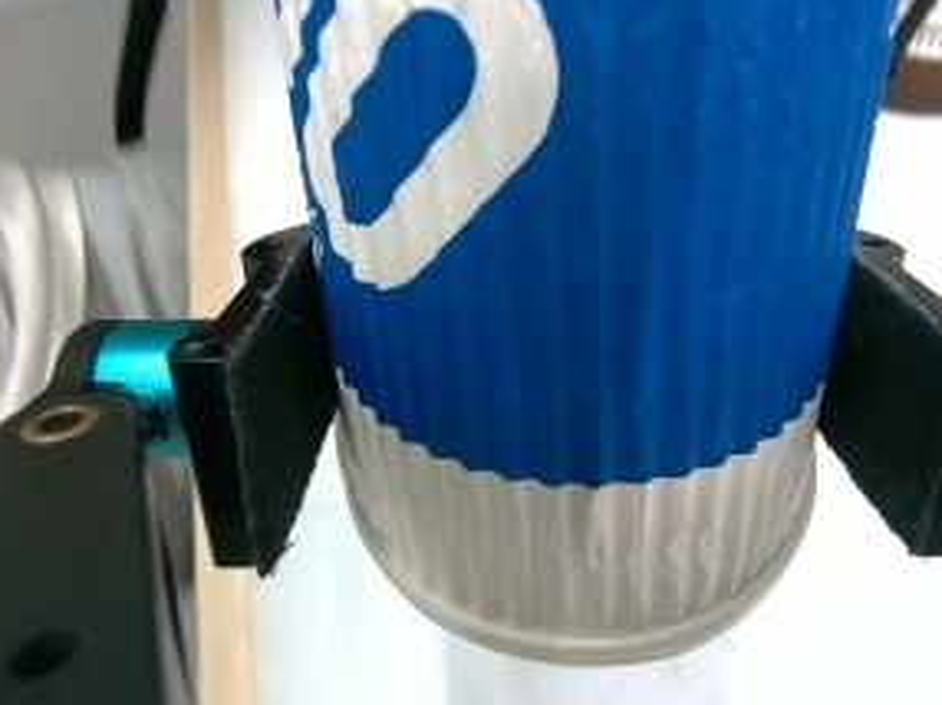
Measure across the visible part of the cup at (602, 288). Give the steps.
Actual size: about 5.7 cm
Opposite edges: (324, 288), (841, 288)
Size in pixels = 841 - 324 = 517 px
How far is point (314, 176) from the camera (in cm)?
7.6
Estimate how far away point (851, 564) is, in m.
0.180
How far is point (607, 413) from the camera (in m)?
0.072
